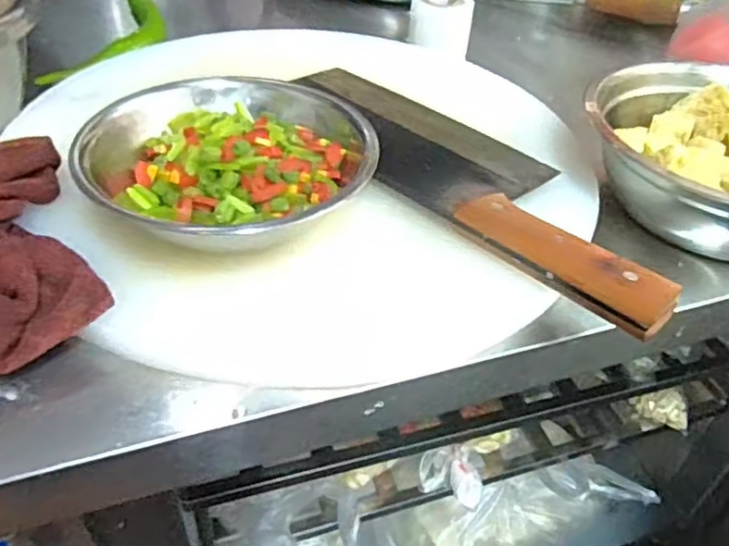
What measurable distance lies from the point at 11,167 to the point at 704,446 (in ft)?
2.899

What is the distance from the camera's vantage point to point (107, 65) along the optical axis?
1.581 ft

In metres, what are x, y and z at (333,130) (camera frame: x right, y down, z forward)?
(-0.017, -0.078, 0.356)

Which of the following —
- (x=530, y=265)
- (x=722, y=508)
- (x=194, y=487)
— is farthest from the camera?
(x=722, y=508)

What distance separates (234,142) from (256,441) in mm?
301

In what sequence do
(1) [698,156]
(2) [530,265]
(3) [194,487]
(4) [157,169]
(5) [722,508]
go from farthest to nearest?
(5) [722,508], (3) [194,487], (1) [698,156], (4) [157,169], (2) [530,265]

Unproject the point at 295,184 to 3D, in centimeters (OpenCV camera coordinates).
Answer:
(-3.6, -4.6, 34.0)

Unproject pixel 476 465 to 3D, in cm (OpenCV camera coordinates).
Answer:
(12.2, 21.0, 68.8)

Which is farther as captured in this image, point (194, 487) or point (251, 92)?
point (194, 487)

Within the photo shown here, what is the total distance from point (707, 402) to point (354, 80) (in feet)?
2.020

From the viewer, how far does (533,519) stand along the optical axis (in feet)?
2.548

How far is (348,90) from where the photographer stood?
1.542 ft

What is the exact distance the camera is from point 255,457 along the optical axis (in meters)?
0.548

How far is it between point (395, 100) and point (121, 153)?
0.202 meters

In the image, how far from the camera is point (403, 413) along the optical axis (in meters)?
0.318

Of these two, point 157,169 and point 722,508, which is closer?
point 157,169

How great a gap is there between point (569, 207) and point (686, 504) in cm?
72.2

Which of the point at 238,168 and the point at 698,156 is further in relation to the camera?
the point at 698,156

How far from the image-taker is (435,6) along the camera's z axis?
544mm

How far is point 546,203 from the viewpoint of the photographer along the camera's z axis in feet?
1.256

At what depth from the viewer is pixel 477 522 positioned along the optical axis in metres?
0.774

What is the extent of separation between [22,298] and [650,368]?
0.566m

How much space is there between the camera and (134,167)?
360 millimetres
